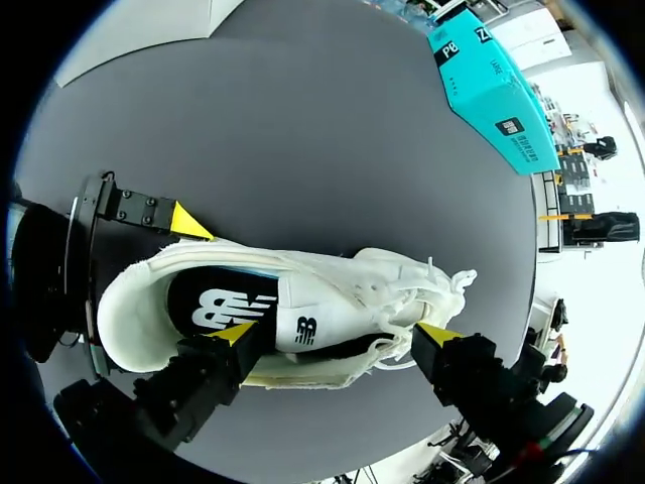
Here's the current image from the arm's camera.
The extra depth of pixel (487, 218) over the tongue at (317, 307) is 21.2 cm.
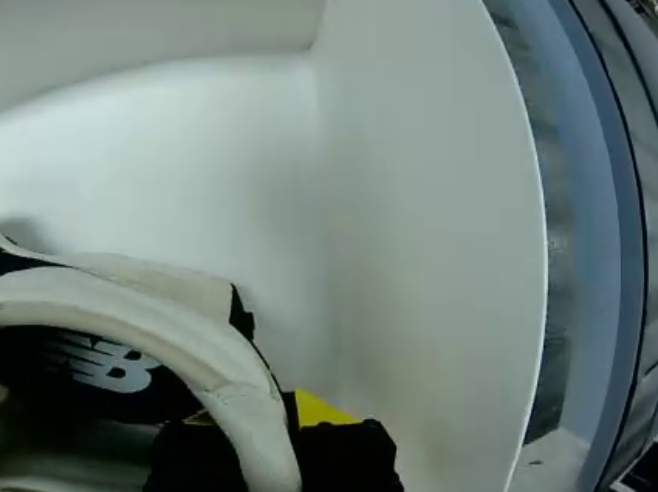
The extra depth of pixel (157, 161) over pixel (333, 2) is 3.3 cm.
